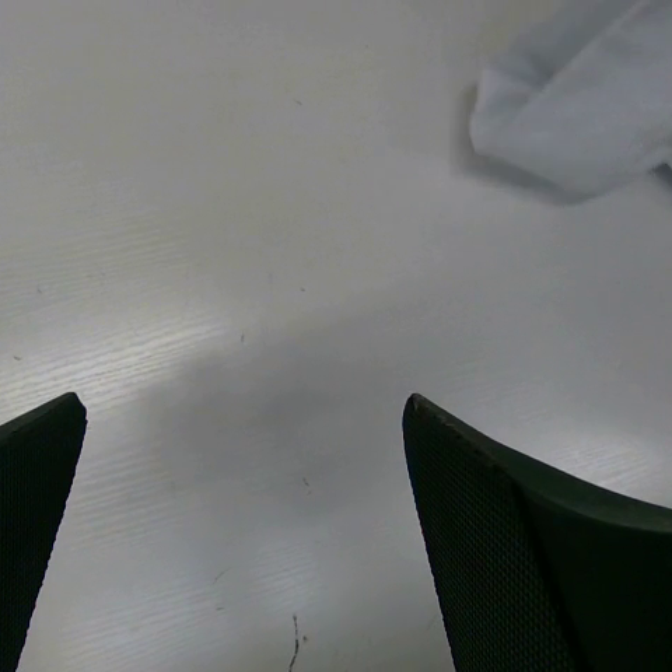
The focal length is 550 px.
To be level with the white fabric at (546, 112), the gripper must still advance 25 centimeters.
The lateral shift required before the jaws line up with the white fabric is 18 centimeters to the right.
